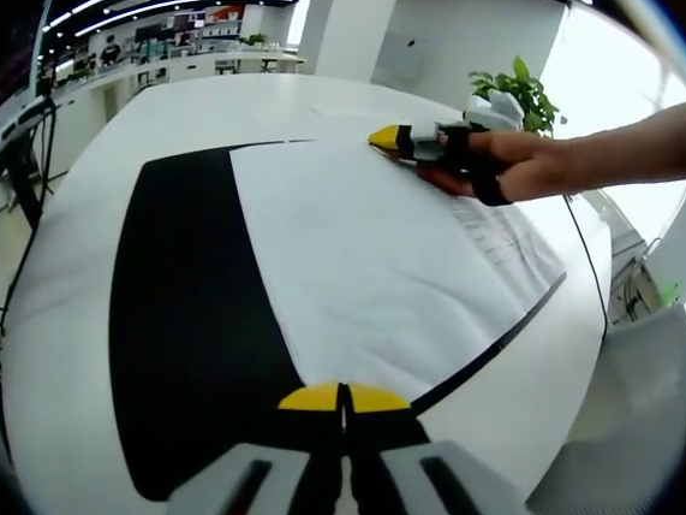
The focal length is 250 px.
Seen from the camera, the surface at (500, 376) lies at a depth of 14.1 centimeters.
Between the surface at (387, 75) and the green potted plant at (518, 93), the distance is 290.1 centimeters.
Of the surface at (387, 75) and the surface at (209, 157), the camera is closer to the surface at (209, 157).
